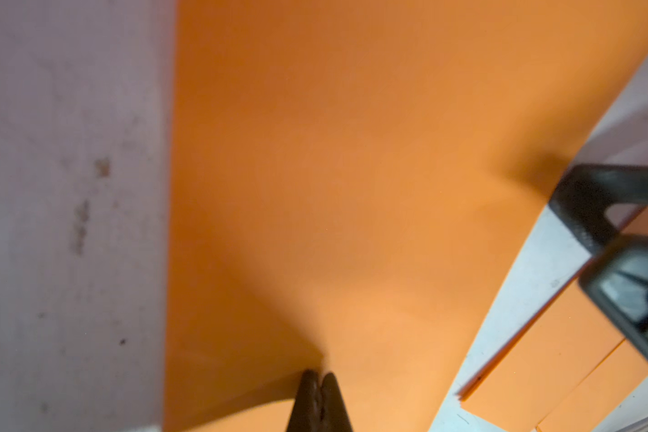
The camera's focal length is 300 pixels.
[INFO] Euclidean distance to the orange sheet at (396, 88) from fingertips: 0.08m
